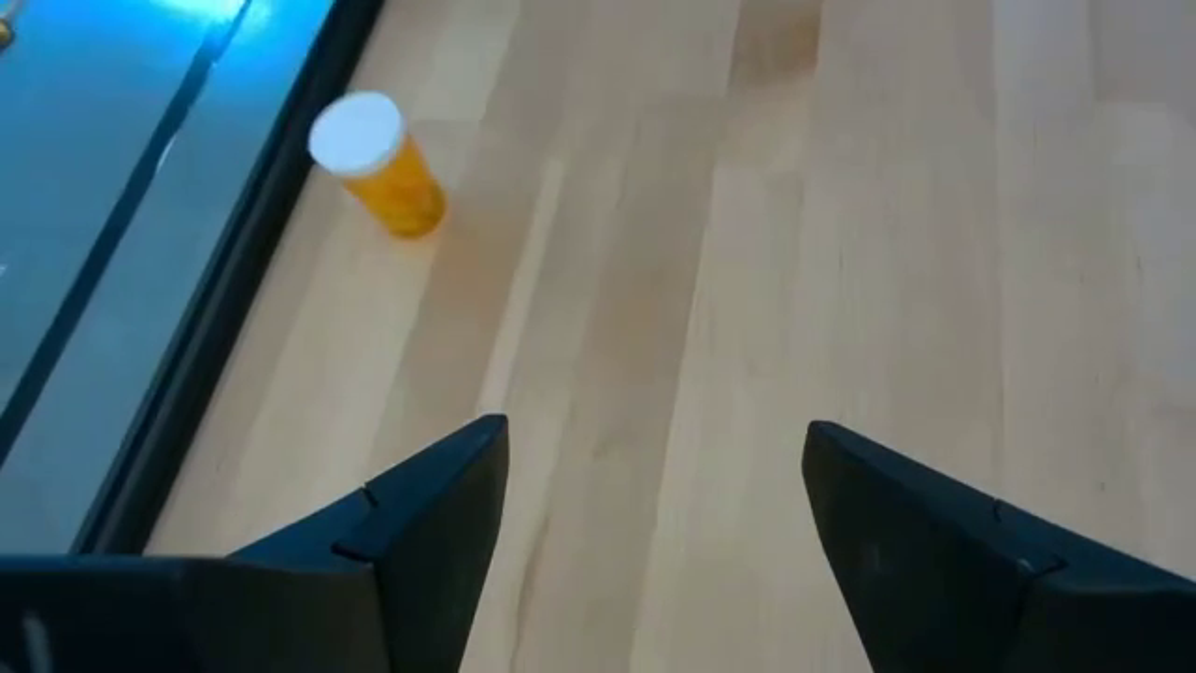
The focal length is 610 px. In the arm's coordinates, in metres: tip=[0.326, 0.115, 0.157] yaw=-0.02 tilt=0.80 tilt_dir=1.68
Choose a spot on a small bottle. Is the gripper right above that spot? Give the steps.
Small bottle: at (363, 148)
Going straight down, the gripper lands at: (683, 549)
Gap right in the picture ≈ -0.135 m
Gap up in the picture ≈ 0.171 m
Picture right, in the arm's axes = (cos(yaw), sin(yaw)) = (cos(-0.02), sin(-0.02)) = (1.000, -0.020)
Picture up, in the arm's axes = (-sin(yaw), cos(yaw)) = (0.020, 1.000)
Move = gap right × picture right + gap up × picture up = -0.135 × (1.000, -0.020) + 0.171 × (0.020, 1.000) = (-0.132, 0.174) m
New position = tip + move = (0.326, 0.115) + (-0.132, 0.174) = (0.194, 0.289) m
Distance to move = √((-0.132)² + 0.174²) = 0.218 m
Lined up (within 0.02 m)? 0.218 ≥ 0.02, so no
